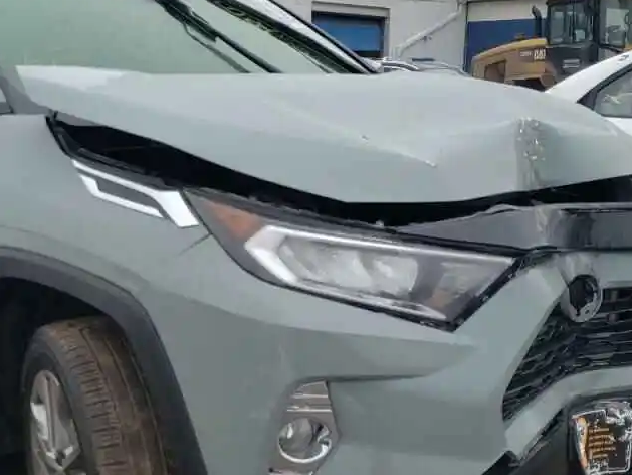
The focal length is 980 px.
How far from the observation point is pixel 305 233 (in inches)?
70.6

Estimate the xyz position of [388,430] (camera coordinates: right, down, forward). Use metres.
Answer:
(0.13, 0.34, 1.72)

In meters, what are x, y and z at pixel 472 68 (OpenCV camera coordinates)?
(3.61, -3.88, 23.35)

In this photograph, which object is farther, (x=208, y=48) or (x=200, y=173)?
(x=208, y=48)

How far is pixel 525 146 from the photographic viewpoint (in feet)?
6.84

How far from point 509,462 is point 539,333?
0.78 ft

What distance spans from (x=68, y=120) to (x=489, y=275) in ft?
3.41

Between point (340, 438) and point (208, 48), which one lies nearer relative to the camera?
point (340, 438)

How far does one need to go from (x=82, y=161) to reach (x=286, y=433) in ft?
2.57

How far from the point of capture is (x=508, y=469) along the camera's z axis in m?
1.76

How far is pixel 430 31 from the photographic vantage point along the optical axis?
27549 millimetres

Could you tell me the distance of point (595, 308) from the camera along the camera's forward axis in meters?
1.91

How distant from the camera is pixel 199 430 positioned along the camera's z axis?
6.01 feet

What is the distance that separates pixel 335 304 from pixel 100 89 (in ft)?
2.66

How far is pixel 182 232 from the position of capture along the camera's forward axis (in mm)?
1867

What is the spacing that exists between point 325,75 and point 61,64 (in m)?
0.71

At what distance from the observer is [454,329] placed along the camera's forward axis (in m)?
1.73

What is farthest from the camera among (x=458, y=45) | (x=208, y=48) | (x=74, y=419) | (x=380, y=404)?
(x=458, y=45)

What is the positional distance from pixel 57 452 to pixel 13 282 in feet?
1.36

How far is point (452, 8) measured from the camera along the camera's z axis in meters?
28.2

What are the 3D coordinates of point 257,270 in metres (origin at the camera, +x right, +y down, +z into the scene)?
(-0.11, 0.06, 1.77)

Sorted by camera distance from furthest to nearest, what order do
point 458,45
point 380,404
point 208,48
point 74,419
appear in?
point 458,45 → point 208,48 → point 74,419 → point 380,404
